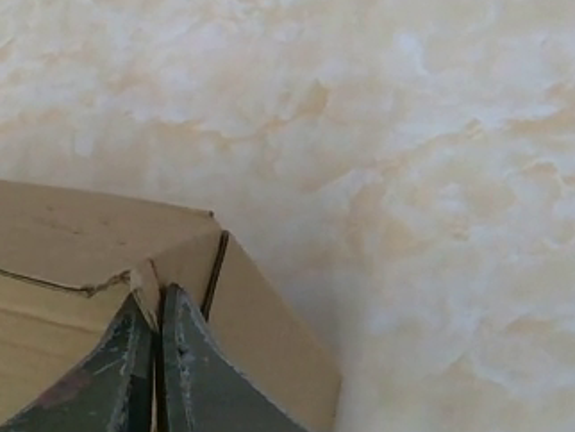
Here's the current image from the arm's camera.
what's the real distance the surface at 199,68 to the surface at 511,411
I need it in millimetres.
232
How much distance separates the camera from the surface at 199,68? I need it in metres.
0.390
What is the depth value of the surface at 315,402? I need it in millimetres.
285
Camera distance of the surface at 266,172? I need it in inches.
14.3
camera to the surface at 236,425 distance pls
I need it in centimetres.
8.1
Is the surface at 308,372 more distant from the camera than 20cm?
yes
